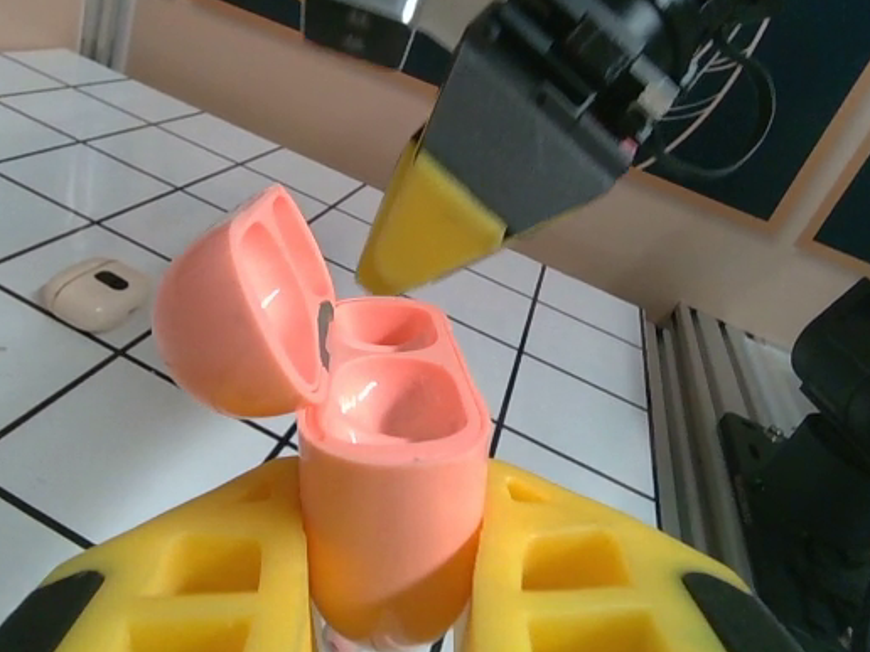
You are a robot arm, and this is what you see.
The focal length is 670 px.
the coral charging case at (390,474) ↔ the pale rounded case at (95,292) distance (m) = 0.324
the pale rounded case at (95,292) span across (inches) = 1.8
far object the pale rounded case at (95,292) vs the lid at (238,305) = pale rounded case
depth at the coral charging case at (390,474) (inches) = 2.5
